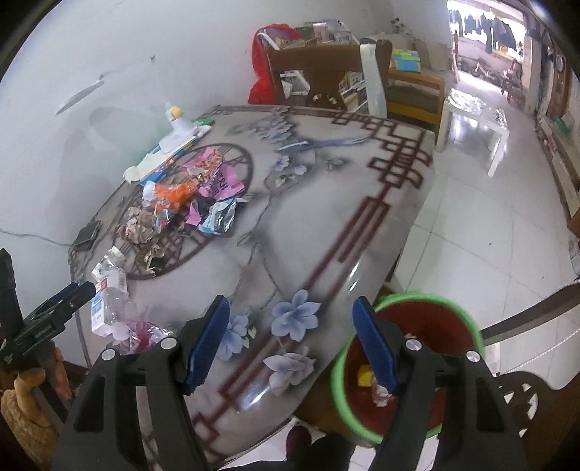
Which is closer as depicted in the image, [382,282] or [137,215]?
[382,282]

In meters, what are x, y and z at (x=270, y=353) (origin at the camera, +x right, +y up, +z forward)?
(-0.023, -0.128, 0.240)

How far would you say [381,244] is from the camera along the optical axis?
287 mm

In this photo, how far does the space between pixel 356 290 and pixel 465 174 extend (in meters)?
1.654

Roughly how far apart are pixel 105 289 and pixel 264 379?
1.027 feet

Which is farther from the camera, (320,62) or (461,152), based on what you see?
(461,152)

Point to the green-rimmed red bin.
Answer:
(440, 323)

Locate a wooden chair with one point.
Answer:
(526, 326)

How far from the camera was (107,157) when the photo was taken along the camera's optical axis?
584 mm

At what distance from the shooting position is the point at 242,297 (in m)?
0.290

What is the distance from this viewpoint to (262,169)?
1.440 ft

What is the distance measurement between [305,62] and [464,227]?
119.6 cm

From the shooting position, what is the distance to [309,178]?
0.388 metres

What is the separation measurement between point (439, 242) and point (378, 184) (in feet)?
3.126

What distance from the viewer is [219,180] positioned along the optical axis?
38.3 cm

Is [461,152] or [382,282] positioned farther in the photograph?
[461,152]

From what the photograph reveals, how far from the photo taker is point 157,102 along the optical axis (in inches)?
25.14

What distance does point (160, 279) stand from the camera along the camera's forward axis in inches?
13.58

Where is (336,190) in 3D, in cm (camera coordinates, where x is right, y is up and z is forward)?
(7.6, 9.1, 35.6)
